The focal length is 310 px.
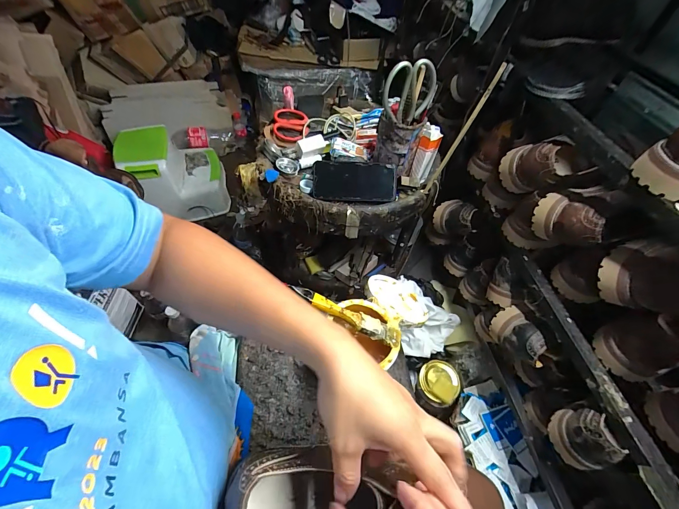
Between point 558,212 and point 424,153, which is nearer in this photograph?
point 558,212

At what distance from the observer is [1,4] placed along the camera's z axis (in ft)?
3.383

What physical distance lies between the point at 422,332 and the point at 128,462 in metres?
0.709

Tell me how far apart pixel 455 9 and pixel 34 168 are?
2.833 ft

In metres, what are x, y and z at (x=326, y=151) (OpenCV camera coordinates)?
(-0.028, -0.221, 0.657)

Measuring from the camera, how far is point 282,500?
30.3 cm

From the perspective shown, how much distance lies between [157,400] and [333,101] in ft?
2.430

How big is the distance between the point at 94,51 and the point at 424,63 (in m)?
1.350

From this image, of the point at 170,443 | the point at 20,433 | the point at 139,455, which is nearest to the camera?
the point at 20,433

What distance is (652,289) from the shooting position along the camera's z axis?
1.307 feet

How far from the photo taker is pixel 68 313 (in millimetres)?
190

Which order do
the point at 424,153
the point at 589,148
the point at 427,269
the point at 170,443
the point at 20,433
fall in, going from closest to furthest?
the point at 20,433 < the point at 170,443 < the point at 589,148 < the point at 424,153 < the point at 427,269

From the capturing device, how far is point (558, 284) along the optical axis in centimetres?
54.3

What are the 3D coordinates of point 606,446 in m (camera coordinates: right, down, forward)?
(0.371, 0.266, 0.424)

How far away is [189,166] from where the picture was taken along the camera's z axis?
1222 mm

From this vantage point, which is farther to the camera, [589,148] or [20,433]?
[589,148]

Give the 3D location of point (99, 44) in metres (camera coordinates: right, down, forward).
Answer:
(-0.908, -0.792, 1.154)

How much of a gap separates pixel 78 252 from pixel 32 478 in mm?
144

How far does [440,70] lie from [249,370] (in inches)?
32.30

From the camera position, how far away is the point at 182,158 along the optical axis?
4.106 ft

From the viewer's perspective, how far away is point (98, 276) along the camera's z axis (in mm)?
248

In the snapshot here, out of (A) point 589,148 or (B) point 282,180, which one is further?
(B) point 282,180

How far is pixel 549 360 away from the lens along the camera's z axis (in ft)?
1.930
